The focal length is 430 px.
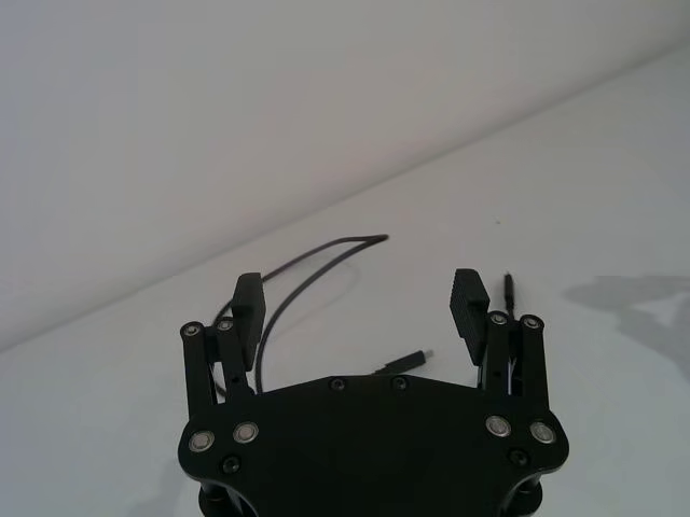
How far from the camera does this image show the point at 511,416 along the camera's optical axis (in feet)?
0.342

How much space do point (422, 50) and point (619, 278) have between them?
0.327 metres

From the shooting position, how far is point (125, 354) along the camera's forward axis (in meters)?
0.430

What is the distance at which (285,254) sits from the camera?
490mm

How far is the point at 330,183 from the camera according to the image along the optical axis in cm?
53.5

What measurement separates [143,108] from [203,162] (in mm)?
78

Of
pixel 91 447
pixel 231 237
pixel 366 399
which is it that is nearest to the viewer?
pixel 366 399

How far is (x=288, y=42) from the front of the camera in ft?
1.411

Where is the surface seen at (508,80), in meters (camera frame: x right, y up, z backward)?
(0.217, 0.238, -0.557)

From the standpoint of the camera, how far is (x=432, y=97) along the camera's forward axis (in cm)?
52.9

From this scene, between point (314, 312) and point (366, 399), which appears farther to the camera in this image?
point (314, 312)

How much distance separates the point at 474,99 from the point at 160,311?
47.1 cm

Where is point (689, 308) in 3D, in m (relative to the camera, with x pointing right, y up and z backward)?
(0.253, -0.035, -0.307)

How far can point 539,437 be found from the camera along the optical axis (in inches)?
3.89

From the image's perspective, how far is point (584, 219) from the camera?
40.8 centimetres

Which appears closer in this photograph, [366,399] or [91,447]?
[366,399]

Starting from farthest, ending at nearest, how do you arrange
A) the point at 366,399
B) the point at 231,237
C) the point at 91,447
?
the point at 231,237
the point at 91,447
the point at 366,399

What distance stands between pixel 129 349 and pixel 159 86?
26.5 centimetres

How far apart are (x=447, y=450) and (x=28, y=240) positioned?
19.35 inches

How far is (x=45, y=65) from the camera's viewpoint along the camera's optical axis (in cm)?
36.2

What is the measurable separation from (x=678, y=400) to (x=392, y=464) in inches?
10.17

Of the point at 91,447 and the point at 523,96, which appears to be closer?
the point at 91,447

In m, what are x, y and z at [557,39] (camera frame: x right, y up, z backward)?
(0.280, 0.290, -0.550)
